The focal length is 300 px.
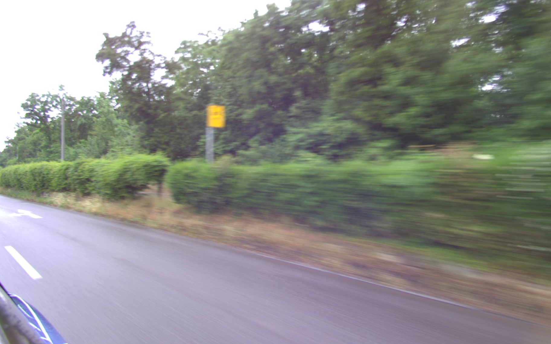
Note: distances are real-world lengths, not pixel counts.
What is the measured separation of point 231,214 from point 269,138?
9.50 meters

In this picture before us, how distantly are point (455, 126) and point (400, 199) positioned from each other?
29.8ft

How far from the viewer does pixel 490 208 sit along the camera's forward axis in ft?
13.1

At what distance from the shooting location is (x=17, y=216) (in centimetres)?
1262

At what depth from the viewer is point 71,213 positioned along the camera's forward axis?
1396cm

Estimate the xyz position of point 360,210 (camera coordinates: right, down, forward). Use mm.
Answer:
(1462, 639, 5185)

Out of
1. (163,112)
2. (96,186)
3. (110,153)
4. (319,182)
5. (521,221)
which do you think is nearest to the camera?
(521,221)

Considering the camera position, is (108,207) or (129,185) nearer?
(129,185)

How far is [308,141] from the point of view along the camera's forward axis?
12.6 metres

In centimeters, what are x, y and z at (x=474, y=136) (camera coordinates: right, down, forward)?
(659, -116, 995)

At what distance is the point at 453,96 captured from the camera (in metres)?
9.39

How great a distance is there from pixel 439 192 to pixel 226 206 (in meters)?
5.10

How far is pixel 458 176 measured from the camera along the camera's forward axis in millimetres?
4084

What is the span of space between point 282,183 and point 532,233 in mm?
4025

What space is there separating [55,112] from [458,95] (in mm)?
55797

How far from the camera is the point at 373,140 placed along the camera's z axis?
11536 millimetres

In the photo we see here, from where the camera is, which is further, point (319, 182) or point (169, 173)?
point (169, 173)

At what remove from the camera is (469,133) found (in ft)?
34.7

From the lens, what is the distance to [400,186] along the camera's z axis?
465cm

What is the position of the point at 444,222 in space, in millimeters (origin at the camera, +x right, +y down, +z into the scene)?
(2406, 698, 4299)

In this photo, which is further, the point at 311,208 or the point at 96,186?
the point at 96,186

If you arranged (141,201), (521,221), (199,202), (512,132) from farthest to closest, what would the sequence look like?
(141,201) > (512,132) > (199,202) > (521,221)

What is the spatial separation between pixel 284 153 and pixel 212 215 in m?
7.78
